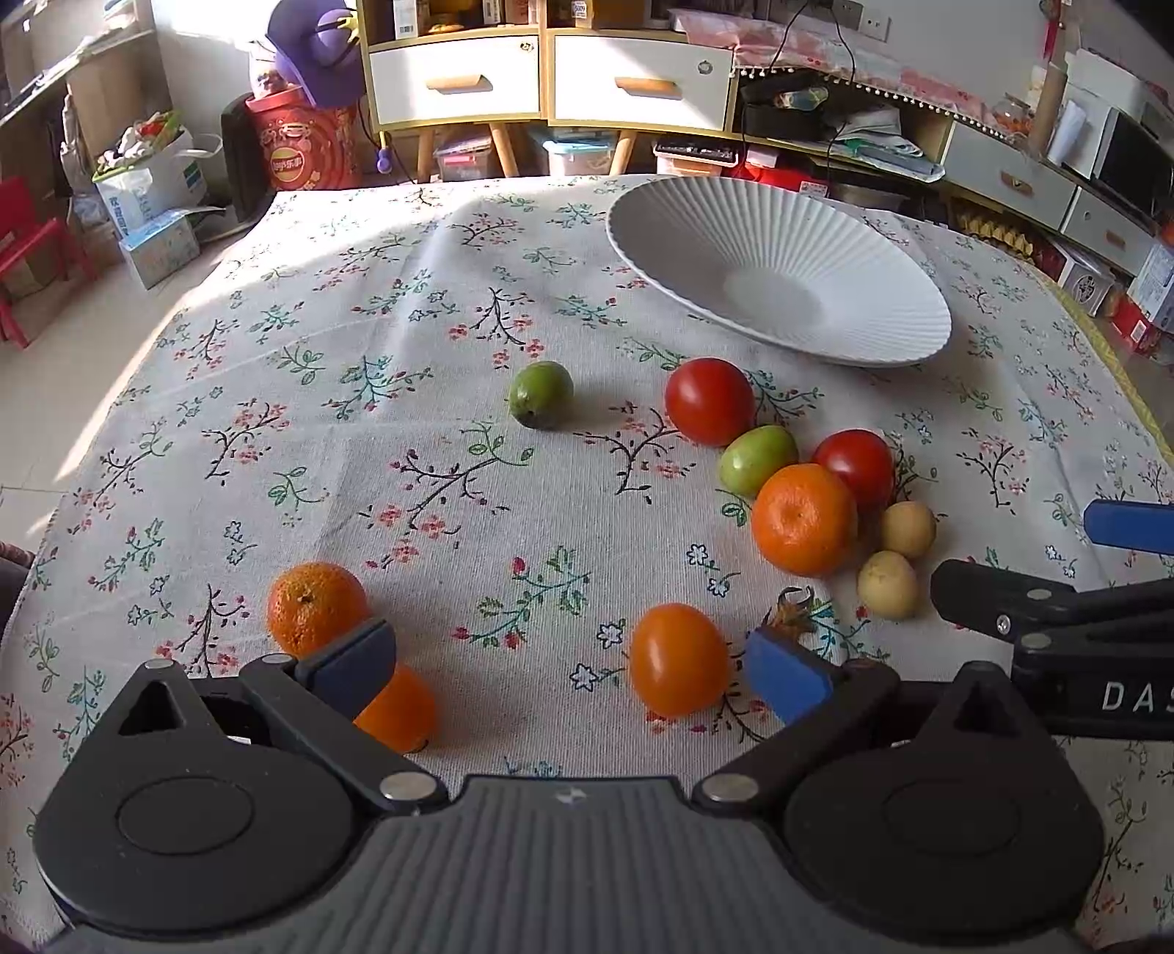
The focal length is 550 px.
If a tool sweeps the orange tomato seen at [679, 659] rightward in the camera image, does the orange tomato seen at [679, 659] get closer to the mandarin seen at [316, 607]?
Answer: no
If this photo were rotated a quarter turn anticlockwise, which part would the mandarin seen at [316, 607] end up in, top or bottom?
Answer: bottom
